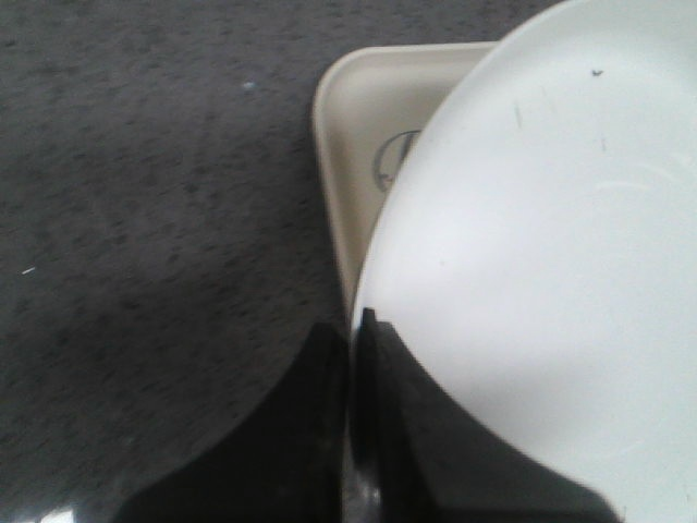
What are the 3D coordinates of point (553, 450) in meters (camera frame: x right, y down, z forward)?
(0.056, 0.059, 0.149)

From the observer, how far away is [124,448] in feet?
0.64

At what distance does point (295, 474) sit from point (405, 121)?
0.21 metres

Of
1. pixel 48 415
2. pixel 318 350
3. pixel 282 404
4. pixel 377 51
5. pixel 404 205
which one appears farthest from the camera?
pixel 377 51

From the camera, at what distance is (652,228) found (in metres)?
0.15

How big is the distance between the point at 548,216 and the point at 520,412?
0.05 meters

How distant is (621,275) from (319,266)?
0.12 metres

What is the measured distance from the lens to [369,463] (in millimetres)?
93

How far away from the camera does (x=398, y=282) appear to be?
0.436 ft

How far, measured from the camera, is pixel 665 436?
0.16 meters

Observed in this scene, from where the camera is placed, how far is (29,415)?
186 millimetres

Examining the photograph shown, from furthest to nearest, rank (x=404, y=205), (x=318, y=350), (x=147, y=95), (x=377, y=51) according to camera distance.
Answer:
(x=377, y=51) > (x=147, y=95) > (x=404, y=205) > (x=318, y=350)

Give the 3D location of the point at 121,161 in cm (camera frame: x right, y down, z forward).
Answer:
(-9.1, -3.0, 21.4)

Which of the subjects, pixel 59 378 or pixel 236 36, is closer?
pixel 59 378

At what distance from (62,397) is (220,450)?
0.492ft

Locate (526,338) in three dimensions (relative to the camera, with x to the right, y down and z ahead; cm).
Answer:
(4.7, 2.7, 14.4)

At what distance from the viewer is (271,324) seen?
22.0 cm

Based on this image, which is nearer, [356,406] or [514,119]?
[356,406]

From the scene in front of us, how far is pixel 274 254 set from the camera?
227mm

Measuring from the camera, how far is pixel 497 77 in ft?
0.44

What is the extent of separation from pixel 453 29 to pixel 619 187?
0.530 ft

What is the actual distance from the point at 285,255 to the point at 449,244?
10.6 centimetres

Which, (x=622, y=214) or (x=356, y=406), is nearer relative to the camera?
(x=356, y=406)
